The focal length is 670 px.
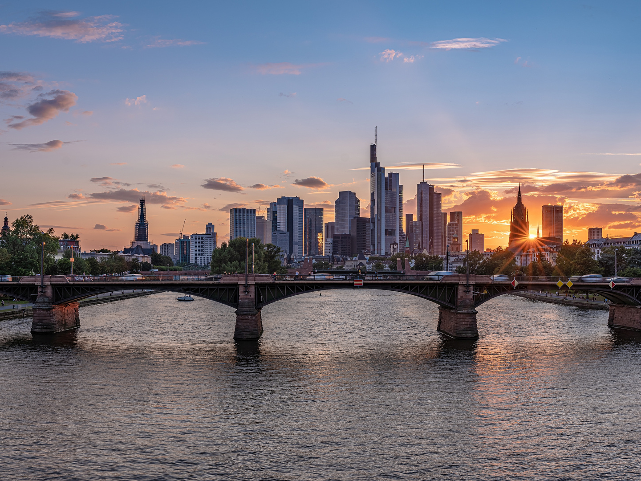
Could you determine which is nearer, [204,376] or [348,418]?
[348,418]

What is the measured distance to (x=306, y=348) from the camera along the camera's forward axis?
73.8 metres

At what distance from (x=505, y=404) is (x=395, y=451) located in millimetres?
13125

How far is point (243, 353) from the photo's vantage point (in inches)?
2761

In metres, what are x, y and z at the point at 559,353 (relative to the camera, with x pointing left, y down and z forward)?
(-25.18, 11.90, 68.18)

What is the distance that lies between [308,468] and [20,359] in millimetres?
44563

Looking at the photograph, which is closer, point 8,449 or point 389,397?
point 8,449

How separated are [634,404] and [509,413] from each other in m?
9.40

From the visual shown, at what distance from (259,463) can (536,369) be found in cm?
3333

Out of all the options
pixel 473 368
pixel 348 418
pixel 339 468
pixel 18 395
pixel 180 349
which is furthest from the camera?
pixel 180 349

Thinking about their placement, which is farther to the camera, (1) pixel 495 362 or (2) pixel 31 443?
(1) pixel 495 362

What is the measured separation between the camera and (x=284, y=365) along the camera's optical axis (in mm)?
62136

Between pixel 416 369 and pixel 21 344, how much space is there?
47098 millimetres

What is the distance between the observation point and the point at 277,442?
37.5m

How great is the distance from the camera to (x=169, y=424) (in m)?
41.3

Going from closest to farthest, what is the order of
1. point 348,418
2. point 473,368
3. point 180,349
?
1. point 348,418
2. point 473,368
3. point 180,349

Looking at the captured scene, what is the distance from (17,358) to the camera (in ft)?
222

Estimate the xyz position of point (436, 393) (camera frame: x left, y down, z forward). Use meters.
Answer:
(-8.63, 11.36, 48.83)

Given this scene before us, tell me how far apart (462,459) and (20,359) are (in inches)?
1950

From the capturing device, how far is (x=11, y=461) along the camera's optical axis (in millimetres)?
35364

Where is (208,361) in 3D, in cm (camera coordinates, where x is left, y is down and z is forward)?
(1050, 1151, 6422)

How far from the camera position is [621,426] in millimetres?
38836

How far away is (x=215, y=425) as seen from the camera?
4088 cm
